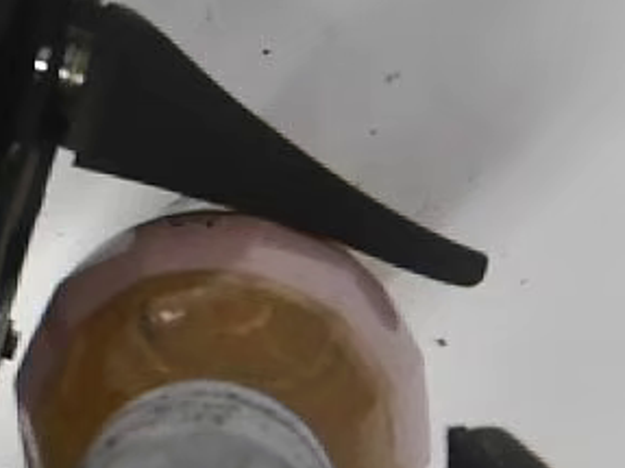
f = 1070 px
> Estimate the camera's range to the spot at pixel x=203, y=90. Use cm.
15.5 cm.
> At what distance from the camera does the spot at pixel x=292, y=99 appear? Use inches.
12.4 in.
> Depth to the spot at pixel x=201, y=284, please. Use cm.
14.6 cm.
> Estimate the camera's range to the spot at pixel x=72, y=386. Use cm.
14.3 cm.
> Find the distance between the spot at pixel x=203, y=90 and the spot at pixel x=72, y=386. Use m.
0.047 m.
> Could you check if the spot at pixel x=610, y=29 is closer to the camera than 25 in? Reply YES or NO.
YES.
